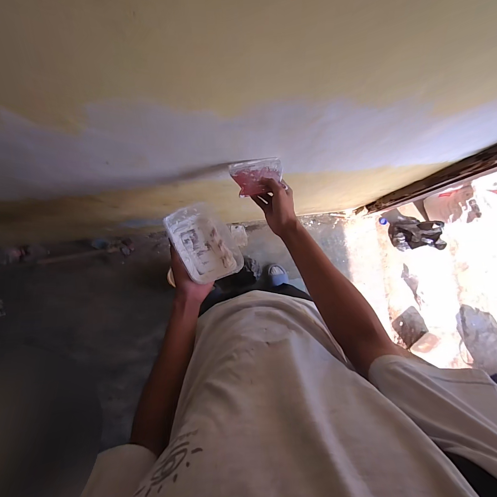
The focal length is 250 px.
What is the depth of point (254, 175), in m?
0.566
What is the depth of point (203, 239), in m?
0.511
